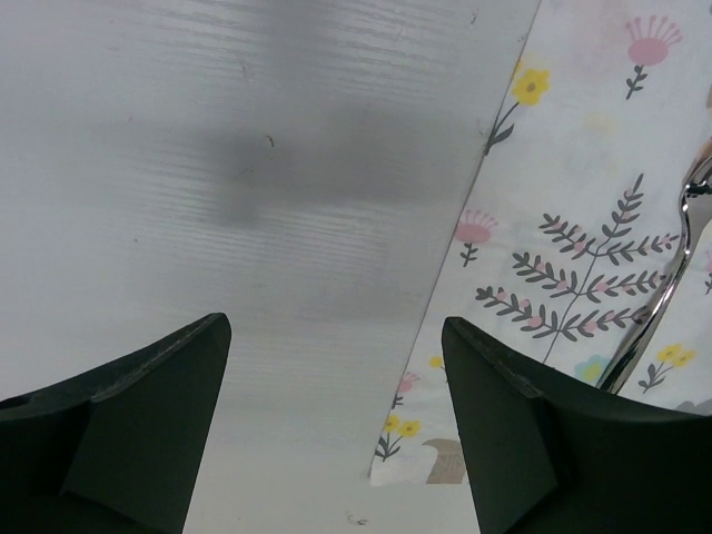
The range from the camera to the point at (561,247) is 8.3 inches.
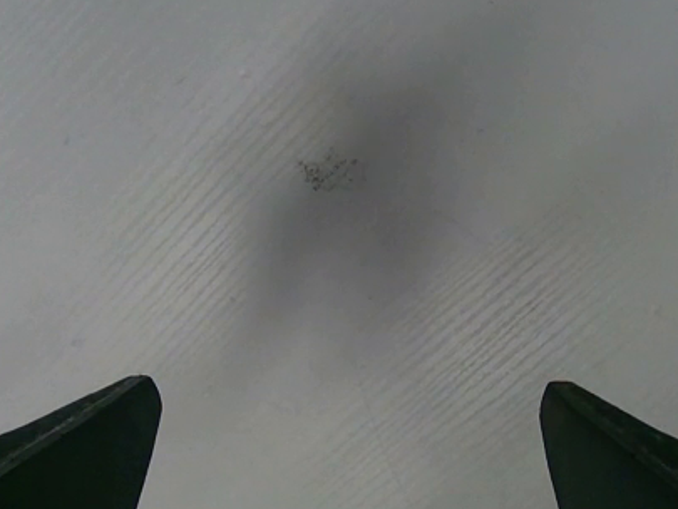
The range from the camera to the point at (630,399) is 9.5 inches.
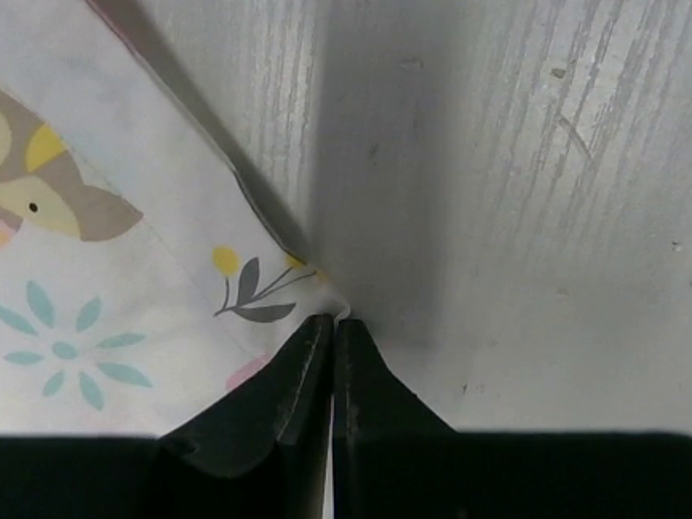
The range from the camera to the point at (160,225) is 5.3 inches.
